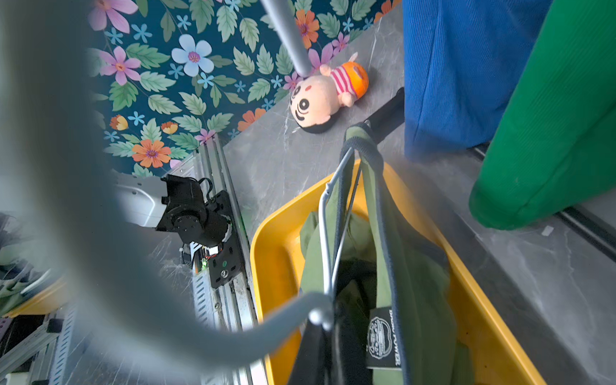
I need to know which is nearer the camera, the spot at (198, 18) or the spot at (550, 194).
Between the spot at (198, 18) and the spot at (550, 194), the one closer to the camera is the spot at (550, 194).
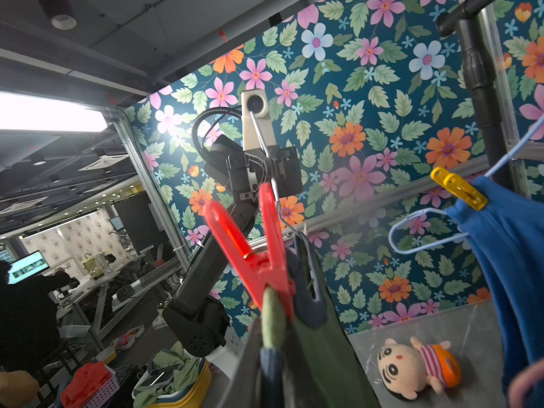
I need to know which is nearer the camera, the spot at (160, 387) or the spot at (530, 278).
Between the spot at (160, 387) and the spot at (530, 278), the one closer to the camera is the spot at (530, 278).
